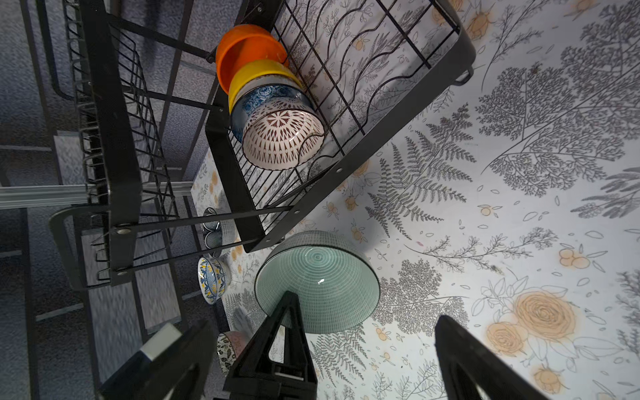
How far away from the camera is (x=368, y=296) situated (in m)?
0.220

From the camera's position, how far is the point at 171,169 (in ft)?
2.371

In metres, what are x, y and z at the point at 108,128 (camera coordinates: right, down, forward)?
(-0.151, -0.048, 0.157)

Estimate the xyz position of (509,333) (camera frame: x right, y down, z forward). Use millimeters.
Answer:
(179, 118, 215)

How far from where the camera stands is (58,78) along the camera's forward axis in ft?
1.335

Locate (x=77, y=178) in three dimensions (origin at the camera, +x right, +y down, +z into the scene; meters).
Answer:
(-0.655, -0.057, 0.597)

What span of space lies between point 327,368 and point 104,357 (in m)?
0.536

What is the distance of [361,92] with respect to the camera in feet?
0.972

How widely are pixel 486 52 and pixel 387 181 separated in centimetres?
14.8

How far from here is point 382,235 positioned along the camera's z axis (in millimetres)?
298

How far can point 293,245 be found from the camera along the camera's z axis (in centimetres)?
19.4

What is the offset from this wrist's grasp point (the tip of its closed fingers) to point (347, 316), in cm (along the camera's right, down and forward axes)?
(2.5, 6.2, 14.2)

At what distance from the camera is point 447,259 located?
0.247 meters

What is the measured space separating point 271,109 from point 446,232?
238mm

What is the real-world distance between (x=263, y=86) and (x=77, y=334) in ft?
2.236

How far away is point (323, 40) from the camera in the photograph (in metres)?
0.326

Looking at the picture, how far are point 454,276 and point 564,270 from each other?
85 mm

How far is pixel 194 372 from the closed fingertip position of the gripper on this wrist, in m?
0.051

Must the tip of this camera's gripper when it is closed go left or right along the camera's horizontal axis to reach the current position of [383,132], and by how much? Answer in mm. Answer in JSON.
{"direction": "right", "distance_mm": 61}

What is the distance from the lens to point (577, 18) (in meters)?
0.171

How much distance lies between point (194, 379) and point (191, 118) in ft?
2.132

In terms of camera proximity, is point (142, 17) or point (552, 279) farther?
point (142, 17)

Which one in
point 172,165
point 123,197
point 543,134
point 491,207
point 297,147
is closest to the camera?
point 123,197

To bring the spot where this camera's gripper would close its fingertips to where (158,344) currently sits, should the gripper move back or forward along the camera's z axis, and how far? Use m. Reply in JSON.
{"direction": "forward", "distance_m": 0.057}

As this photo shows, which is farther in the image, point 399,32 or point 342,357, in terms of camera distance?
point 342,357

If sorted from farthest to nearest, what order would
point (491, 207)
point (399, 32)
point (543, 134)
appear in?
point (399, 32) → point (491, 207) → point (543, 134)

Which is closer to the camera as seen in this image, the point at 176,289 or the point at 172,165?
the point at 176,289
